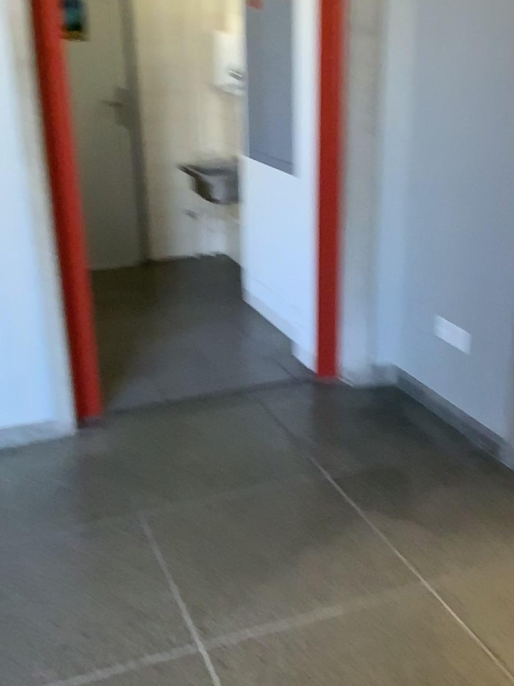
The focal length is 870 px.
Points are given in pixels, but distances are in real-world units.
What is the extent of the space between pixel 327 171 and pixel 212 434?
3.77ft

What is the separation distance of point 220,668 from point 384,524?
2.63 ft

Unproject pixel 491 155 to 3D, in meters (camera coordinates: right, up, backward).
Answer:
(0.79, 0.63, -2.94)

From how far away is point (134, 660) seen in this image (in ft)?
7.16

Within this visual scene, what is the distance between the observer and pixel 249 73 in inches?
166

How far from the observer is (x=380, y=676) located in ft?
6.92

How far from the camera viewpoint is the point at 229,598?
2404mm

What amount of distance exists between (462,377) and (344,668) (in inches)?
56.7

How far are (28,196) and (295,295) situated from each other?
4.24ft

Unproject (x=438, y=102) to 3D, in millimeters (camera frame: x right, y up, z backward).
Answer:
(657, 873, -3188)

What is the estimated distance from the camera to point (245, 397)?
3.66 meters

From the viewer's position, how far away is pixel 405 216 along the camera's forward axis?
3.49m

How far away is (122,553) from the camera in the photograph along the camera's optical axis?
2620 mm

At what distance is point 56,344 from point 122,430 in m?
0.42

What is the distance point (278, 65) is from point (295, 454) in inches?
71.0

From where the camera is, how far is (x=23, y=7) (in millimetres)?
2999

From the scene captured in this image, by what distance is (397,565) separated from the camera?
2528mm

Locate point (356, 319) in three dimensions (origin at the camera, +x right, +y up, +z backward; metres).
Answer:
(0.43, 0.10, -3.79)
